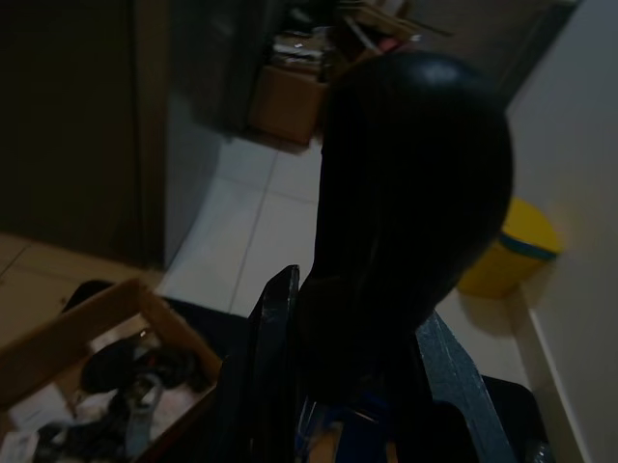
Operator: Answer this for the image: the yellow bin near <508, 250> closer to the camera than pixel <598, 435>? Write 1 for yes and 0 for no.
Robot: 0
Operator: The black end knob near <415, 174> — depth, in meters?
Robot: 0.053 meters
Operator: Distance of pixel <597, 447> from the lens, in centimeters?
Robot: 85.3 centimeters
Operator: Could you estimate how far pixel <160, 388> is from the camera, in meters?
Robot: 0.641 meters
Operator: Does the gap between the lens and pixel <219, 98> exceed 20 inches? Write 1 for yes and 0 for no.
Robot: 1
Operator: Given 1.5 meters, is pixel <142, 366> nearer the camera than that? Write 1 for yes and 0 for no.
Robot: 1
